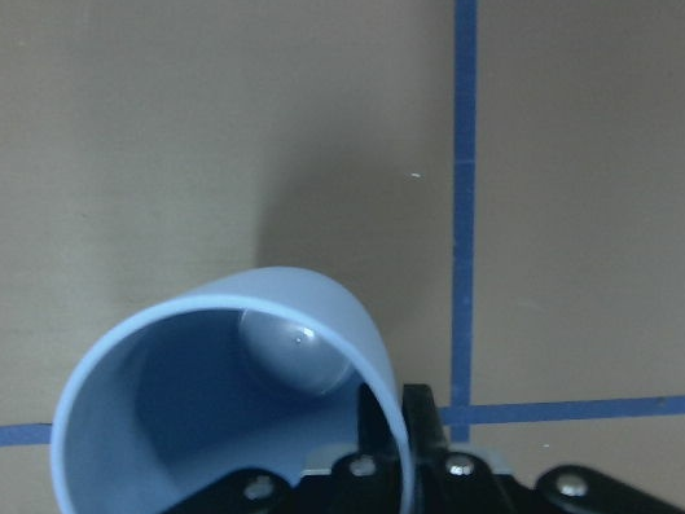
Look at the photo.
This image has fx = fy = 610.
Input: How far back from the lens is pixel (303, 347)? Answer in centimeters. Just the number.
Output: 24.3
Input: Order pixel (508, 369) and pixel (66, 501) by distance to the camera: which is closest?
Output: pixel (66, 501)
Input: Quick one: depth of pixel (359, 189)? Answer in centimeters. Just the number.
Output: 27.0
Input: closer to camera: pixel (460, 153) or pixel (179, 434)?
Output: pixel (179, 434)
